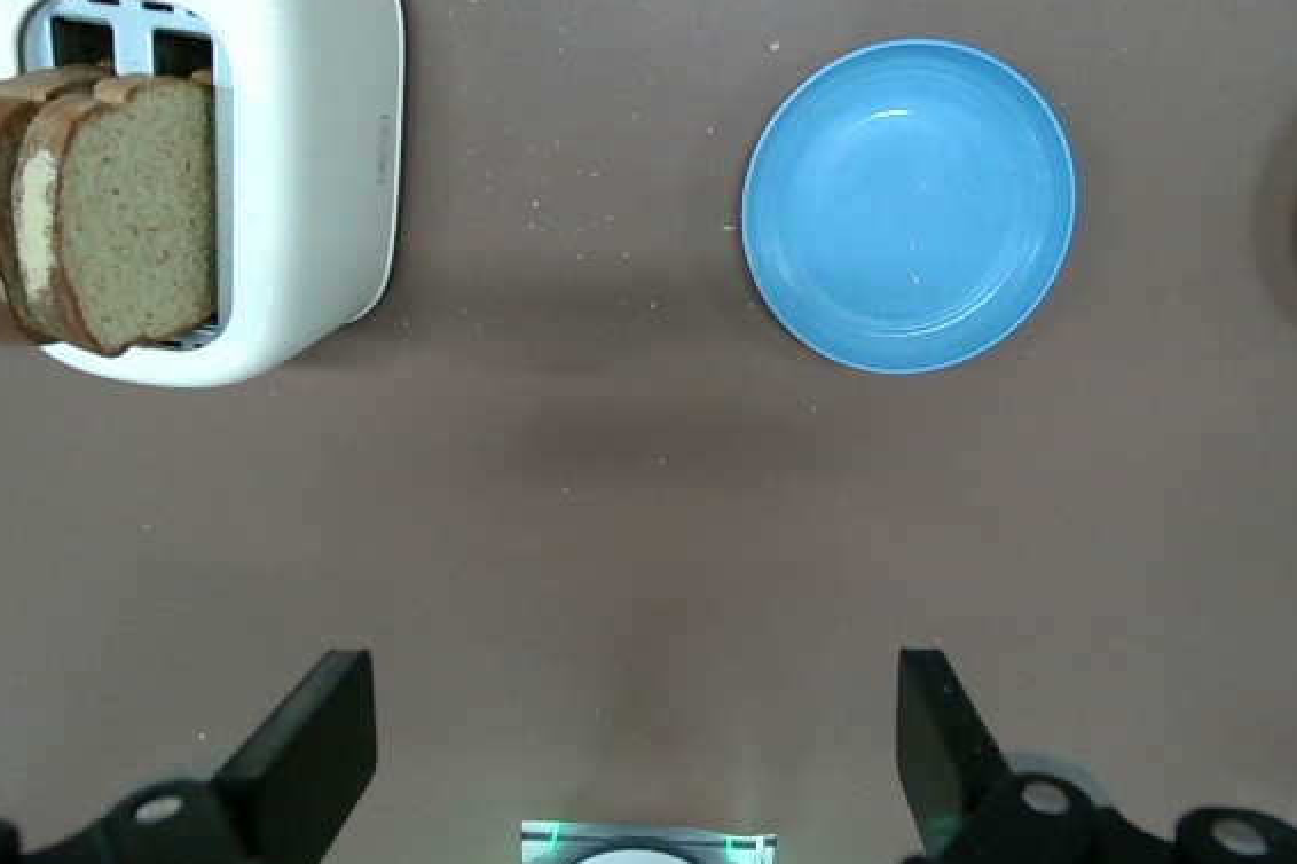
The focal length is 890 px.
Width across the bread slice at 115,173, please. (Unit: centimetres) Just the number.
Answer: 8.4
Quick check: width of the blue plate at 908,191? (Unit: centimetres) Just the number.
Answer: 19.7
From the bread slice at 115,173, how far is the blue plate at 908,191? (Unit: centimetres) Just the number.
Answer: 40.8
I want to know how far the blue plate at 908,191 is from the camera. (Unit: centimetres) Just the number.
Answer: 54.1
